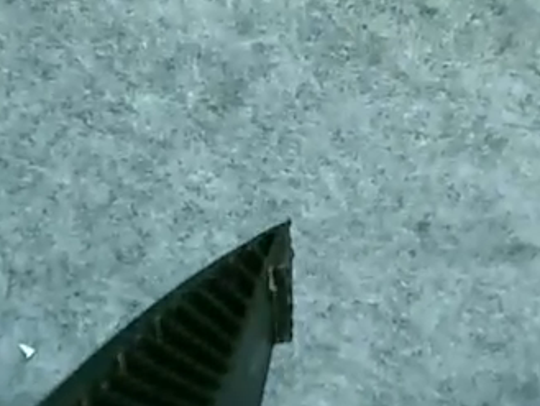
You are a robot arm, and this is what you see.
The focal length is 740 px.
Prompt: What's the distance to point (25, 155) from the camera position (centimeters)?
Response: 14.6 cm

Prompt: depth from camera for point (375, 109)
Give it in centimeters.
Response: 14.1 cm

Prompt: Is point (512, 354) out past 6.7 cm from the camera?
Response: Yes

